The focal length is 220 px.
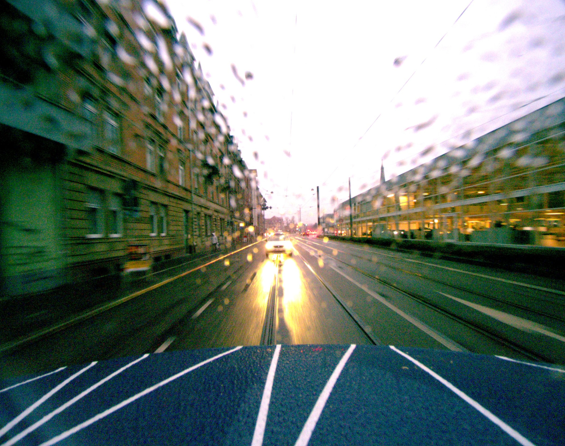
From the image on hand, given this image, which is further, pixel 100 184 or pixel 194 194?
pixel 194 194

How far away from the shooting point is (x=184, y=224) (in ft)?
53.3

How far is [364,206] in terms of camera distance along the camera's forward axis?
3441 centimetres

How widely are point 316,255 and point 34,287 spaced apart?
12.8 metres

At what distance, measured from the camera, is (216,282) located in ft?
25.3

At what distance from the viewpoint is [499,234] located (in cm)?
1413

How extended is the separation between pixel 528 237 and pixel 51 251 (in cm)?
2192

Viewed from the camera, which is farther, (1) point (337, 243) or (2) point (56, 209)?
(1) point (337, 243)

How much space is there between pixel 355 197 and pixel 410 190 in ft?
38.7

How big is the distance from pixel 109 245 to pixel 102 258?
638mm

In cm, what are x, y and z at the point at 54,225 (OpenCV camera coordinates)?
(-701, 9, 667)

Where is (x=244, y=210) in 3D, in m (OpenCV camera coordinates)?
(-7.37, -2.25, 42.59)

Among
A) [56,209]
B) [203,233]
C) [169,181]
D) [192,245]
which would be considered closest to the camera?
[56,209]

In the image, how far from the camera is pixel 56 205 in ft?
22.2

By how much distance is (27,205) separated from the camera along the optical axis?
236 inches

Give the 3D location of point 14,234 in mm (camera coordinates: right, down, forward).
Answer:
(-6975, 296, 5625)

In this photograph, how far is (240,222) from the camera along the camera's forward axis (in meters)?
37.8

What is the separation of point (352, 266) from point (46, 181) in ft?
36.5

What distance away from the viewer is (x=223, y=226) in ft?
88.1

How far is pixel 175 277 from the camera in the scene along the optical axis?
8629 millimetres

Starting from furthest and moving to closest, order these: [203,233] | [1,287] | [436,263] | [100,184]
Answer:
[203,233] → [436,263] → [100,184] → [1,287]

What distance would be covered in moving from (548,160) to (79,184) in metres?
28.9

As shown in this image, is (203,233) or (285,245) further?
(203,233)
